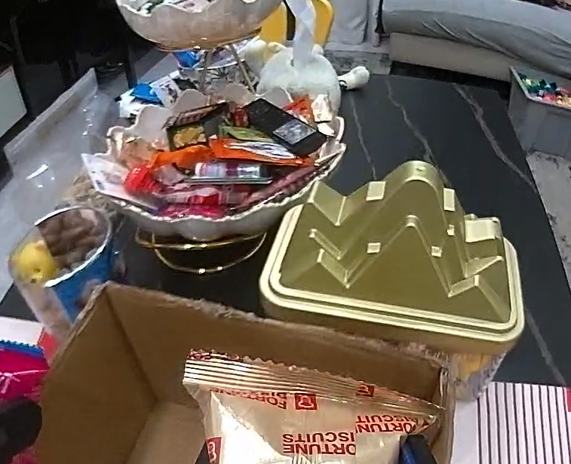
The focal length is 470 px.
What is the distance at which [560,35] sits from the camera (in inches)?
56.50

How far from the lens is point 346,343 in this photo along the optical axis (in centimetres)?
25.3

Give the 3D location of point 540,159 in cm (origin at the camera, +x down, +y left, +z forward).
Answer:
(-28.7, -87.3, 144.2)

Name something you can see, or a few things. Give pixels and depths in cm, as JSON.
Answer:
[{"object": "box", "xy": [127, 397], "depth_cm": 33.7}]

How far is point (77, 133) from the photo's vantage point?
0.546 meters

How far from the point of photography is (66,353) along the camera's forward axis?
26.3cm

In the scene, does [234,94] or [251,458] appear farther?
[234,94]

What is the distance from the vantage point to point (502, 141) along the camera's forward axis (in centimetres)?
73.2

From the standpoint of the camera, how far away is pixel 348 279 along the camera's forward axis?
1.094 ft

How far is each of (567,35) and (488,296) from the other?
1661mm

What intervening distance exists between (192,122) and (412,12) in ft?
4.487

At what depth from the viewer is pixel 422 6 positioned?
1.566 m

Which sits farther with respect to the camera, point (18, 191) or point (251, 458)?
point (18, 191)

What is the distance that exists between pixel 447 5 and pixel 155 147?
148.2 centimetres

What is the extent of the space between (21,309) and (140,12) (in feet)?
1.186

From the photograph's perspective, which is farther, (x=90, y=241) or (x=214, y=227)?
(x=214, y=227)

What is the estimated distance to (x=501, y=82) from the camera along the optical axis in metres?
1.656

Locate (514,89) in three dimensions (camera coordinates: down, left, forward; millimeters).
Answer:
(-561, -819, 1521)
